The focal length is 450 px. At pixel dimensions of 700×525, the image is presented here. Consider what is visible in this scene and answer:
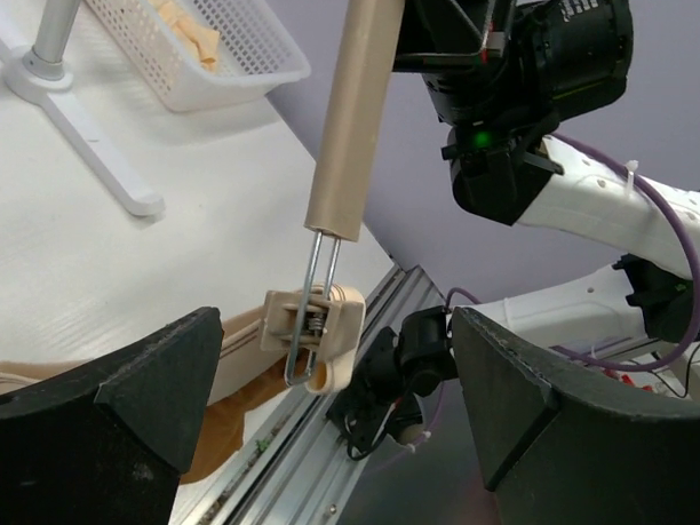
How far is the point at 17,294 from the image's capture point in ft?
1.208

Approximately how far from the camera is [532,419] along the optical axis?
8.2cm

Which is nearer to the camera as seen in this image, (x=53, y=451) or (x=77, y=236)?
(x=53, y=451)

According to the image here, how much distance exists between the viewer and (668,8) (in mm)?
569

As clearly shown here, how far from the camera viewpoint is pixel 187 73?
0.523m

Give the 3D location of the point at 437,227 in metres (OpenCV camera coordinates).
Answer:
(0.159, -0.064, 0.814)

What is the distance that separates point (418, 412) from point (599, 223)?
0.383 meters

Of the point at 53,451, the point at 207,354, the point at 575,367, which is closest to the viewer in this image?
the point at 53,451

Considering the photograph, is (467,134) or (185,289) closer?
(467,134)

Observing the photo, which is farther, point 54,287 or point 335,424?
point 335,424

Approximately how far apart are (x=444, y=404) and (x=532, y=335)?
0.284 meters

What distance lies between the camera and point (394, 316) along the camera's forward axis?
727 mm

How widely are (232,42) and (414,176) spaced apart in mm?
380

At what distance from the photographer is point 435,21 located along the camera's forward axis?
0.188 m

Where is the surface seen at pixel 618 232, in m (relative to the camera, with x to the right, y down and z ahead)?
(0.221, -0.024, 0.364)

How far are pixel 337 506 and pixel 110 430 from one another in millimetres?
464

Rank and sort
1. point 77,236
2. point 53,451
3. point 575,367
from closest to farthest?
point 53,451 → point 575,367 → point 77,236

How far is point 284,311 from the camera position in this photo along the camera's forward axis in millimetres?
160

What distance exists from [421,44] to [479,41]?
2.6 centimetres

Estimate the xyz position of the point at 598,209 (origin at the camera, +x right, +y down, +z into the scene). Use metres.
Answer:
(0.196, -0.041, 0.349)

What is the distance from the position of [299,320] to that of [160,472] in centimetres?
6.7

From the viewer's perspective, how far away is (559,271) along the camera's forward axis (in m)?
0.766

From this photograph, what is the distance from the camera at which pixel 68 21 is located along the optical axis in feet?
1.379
